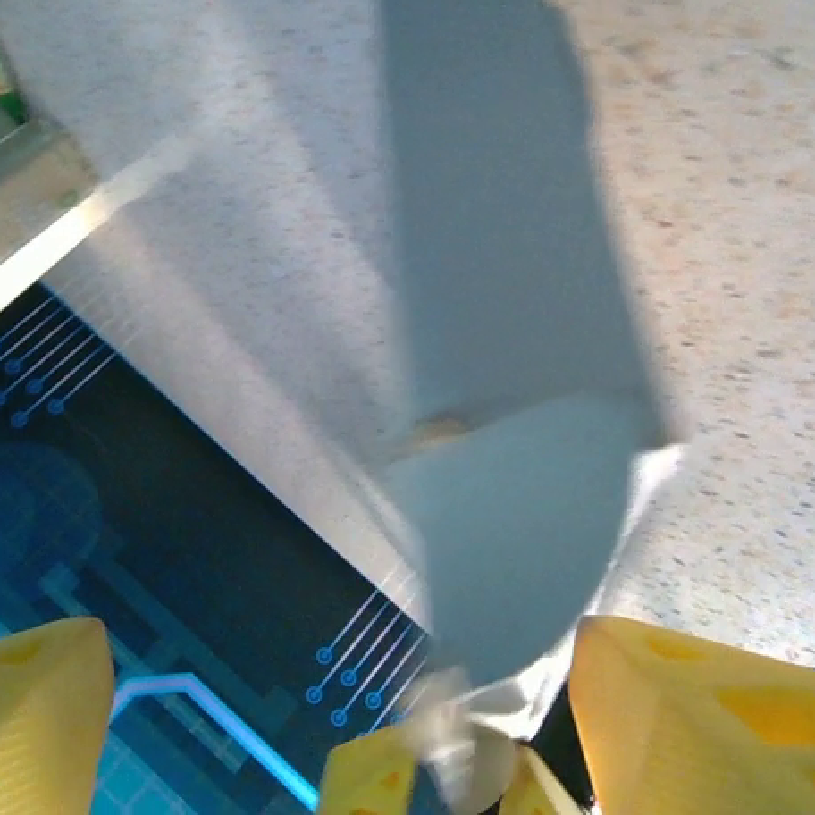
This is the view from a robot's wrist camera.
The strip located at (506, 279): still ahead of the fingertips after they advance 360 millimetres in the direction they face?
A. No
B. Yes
A.
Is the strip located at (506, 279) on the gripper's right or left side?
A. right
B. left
A.
